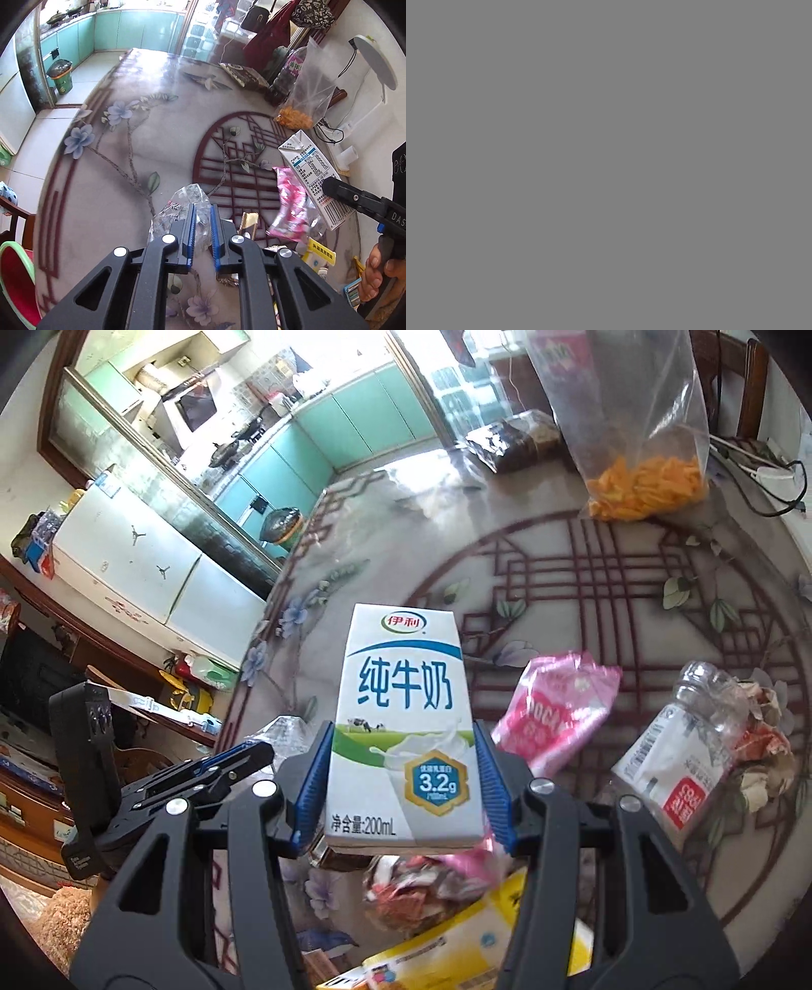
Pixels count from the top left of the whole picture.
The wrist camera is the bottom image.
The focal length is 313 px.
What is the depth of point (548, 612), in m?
0.239
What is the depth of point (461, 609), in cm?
28.2
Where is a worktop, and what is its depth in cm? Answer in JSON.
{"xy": [558, 574], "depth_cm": 25.0}
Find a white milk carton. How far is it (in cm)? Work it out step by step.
Position in the image: (404, 721)
Endpoints: (334, 727), (474, 736)
Apparent size = √((474 − 334)² + (736 − 727)²) = 140 px
Real size ≈ 5.0 cm
Depth = focal length × real size / apparent size = 313 × 5.0 / 140 = 11.2 cm
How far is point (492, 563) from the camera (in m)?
0.289
